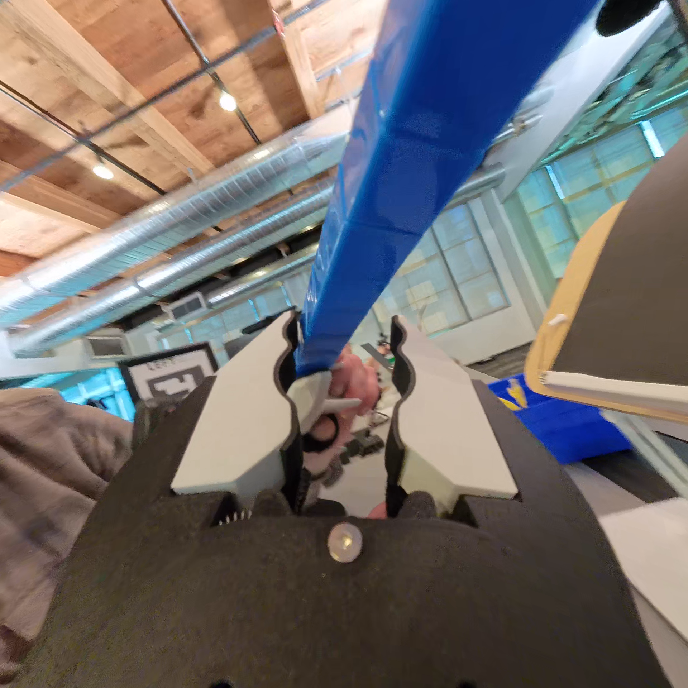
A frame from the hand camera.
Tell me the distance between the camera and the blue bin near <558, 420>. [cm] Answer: 42.8 cm.
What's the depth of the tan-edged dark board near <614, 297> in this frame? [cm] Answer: 27.5 cm.
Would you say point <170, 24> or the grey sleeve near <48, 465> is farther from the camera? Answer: Point <170, 24>.
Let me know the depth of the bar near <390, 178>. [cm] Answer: 6.1 cm.
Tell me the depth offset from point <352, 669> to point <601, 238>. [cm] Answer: 29.4 cm.
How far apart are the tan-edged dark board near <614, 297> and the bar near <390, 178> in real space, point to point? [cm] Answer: 32.7 cm.
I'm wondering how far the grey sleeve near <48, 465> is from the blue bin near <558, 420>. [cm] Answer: 66.1 cm.
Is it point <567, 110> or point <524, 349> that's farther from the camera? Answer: Point <524, 349>.
